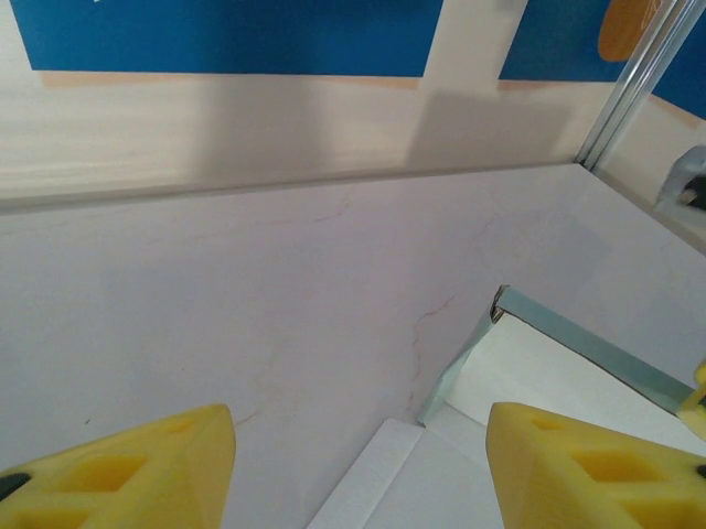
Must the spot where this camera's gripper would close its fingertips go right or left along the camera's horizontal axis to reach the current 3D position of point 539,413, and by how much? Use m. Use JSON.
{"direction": "right", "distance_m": 0.034}

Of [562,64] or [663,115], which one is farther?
[663,115]

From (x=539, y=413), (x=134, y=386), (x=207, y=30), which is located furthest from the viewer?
(x=207, y=30)

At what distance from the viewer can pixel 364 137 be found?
57.5 centimetres

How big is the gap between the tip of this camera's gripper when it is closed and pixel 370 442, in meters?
0.244

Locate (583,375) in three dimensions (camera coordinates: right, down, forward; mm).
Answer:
(127, 62, 239)

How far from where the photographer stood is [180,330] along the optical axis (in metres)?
0.362

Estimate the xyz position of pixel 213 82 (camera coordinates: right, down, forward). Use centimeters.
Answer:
(-14.8, -19.2, 45.4)

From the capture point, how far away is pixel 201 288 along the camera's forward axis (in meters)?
0.400

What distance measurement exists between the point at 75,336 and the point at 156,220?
15.6 cm

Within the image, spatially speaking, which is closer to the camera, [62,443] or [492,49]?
[62,443]

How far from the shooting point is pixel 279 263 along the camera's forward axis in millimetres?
441

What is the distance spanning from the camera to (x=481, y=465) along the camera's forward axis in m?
0.318

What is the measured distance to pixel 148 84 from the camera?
0.430 metres

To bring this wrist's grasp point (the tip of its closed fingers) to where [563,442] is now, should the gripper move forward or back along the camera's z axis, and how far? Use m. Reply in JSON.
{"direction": "back", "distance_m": 0.022}

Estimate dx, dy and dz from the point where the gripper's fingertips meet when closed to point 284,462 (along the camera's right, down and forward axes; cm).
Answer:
(-4.9, 10.2, 20.3)

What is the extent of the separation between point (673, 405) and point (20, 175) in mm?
571

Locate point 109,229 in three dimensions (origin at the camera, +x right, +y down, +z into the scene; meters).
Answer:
(-0.247, -0.034, 0.436)

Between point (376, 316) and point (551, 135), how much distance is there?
0.511m

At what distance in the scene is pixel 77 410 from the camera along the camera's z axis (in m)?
0.298

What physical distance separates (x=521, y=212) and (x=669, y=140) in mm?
307

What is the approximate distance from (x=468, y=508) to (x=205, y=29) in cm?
47.1

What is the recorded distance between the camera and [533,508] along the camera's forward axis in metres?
0.071

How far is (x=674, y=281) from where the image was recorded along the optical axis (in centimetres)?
53.5

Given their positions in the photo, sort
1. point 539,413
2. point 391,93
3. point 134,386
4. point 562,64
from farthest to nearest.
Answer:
point 562,64, point 391,93, point 134,386, point 539,413

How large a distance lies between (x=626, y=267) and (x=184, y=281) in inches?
20.43
